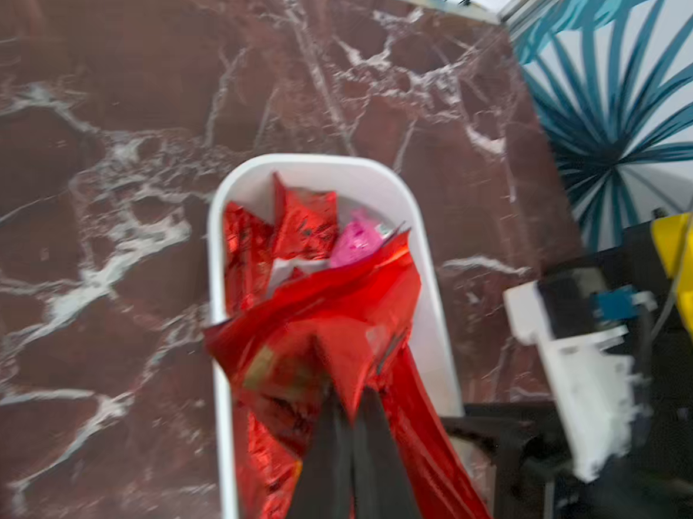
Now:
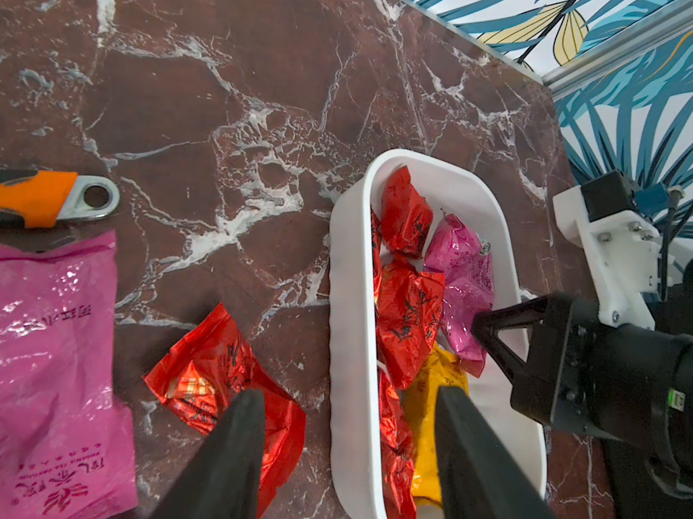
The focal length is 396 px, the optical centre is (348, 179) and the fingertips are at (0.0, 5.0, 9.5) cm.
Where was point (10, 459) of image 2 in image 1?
out of view
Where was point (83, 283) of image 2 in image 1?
out of view
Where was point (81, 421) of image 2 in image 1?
out of view
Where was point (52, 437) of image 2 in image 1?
out of view
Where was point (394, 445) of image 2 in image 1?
[269, 482]
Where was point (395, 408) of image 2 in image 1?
[267, 442]
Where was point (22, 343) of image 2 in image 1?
out of view
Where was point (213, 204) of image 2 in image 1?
[76, 258]
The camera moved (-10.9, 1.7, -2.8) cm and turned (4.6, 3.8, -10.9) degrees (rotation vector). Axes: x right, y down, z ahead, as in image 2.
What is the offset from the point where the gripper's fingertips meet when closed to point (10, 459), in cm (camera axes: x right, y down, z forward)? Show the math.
Same point in image 1: out of view, so can't triangulate
Depth ≈ 16.0 cm
Right of the camera ≈ -13.7 cm
Down from the camera ≈ 10.7 cm
From the fingertips = (right, down, depth) − fingertips = (-13.7, 10.7, 16.0) − (0.0, 5.0, 9.5) = (-13.7, 5.7, 6.5) cm
If I closed now, would that point be between the fingertips? no
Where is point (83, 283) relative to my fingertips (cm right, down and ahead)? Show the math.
Same point in image 1: out of view, so can't triangulate
Depth ≈ 17.5 cm
Right of the camera ≈ -11.7 cm
Down from the camera ≈ 4.3 cm
From the fingertips = (right, down, depth) − fingertips = (-11.7, 4.3, 17.5) − (0.0, 5.0, 9.5) = (-11.7, -0.7, 8.0) cm
If I closed now, would that point be between the fingertips? no
